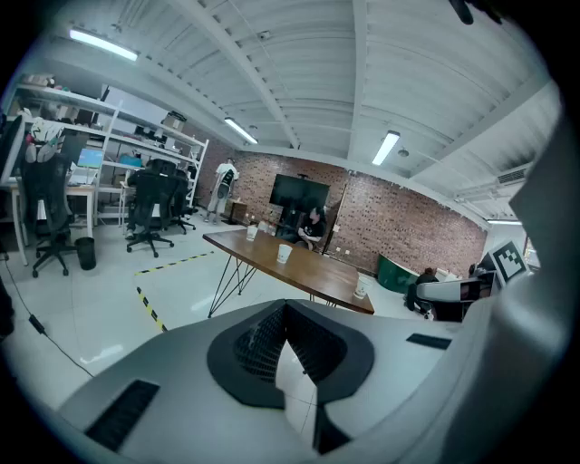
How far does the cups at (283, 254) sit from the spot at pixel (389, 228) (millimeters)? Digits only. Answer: 3484
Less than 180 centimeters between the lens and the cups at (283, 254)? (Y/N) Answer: Y
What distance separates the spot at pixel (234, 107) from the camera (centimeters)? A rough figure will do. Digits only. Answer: 243
